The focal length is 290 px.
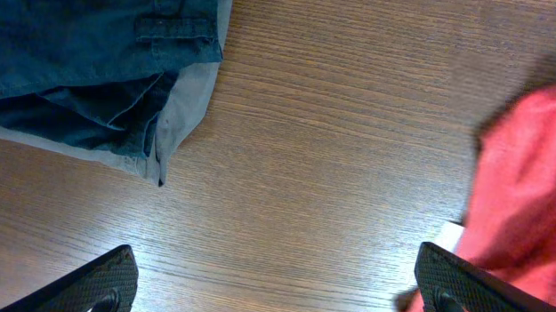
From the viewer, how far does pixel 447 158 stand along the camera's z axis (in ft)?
0.717

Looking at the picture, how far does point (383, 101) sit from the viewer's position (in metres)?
0.211

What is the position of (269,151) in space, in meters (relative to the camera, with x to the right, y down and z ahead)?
(-0.007, -0.004, 0.229)

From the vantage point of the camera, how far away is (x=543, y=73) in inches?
7.72

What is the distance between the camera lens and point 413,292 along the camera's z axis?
0.836 feet

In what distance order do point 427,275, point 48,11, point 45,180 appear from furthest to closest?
point 45,180 > point 48,11 > point 427,275

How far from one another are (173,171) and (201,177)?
0.081 ft

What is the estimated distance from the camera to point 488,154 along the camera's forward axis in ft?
0.694

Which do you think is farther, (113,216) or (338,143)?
(113,216)

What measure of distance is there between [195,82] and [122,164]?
76 mm

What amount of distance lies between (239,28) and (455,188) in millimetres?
204

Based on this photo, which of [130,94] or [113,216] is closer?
[130,94]

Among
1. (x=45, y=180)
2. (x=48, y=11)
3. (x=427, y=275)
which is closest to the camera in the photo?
(x=427, y=275)

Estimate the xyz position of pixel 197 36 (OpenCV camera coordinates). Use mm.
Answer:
(-46, -69, 165)

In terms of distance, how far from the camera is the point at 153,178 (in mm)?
201

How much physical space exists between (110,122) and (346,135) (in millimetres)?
161

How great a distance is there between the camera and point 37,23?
0.543ft

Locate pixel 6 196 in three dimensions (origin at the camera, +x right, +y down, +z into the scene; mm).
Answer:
(-249, 38, 263)

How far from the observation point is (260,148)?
0.752 feet

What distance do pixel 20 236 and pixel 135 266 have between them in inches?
10.66

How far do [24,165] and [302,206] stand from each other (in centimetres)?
24.6

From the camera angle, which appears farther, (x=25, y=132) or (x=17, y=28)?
(x=25, y=132)

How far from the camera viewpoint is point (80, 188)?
0.254 meters
